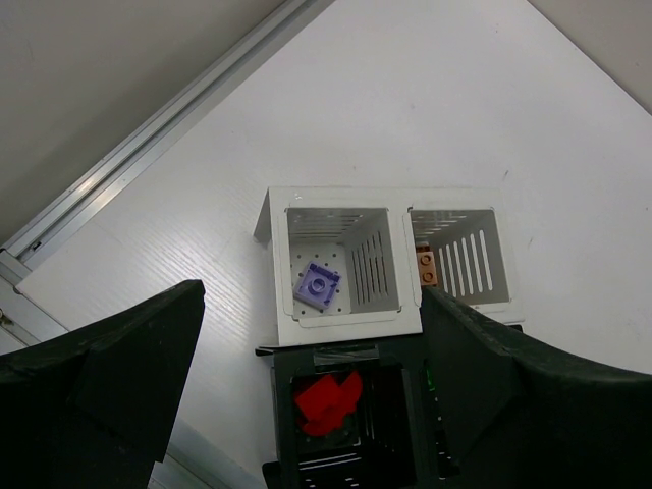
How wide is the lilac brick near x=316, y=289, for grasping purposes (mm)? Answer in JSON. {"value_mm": 32}
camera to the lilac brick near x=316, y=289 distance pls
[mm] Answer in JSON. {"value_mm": 350}
